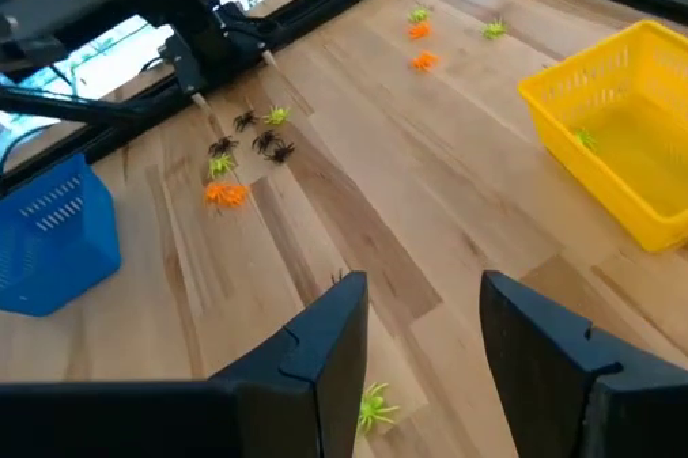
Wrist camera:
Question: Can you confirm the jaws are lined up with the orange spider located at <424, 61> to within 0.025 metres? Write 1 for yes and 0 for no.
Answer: 0

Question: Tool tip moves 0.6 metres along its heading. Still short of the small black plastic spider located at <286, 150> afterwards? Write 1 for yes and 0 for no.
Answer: 0

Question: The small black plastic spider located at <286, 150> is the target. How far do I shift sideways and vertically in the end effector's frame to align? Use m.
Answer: left 0.12, then down 0.04

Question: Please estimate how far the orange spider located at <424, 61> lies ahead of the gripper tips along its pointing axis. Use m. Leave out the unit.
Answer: 0.41

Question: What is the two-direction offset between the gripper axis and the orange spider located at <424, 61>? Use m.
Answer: right 0.03, then up 0.04

